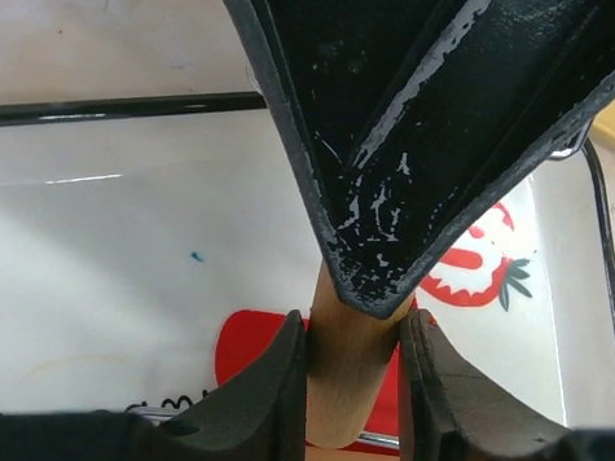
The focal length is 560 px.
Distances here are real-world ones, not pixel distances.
distance from the point at [391, 273] to the point at [465, 459] is roughly two inches
distance from the point at [584, 402] to the point at [584, 161] is roughly four inches
distance from the point at [251, 121] to the point at [209, 332] is roughly three inches
The estimated depth of the point at [584, 402] from the camera is eight inches.
Looking through the camera, the point at [209, 332] is about eight inches away.
In this photo, of the point at [584, 161] and the point at [465, 459], the more distant one is the point at [584, 161].
Seen from the camera, the point at [251, 121] lies at a depth of eight inches.
The distance from the camera to the point at [391, 273] is four inches.
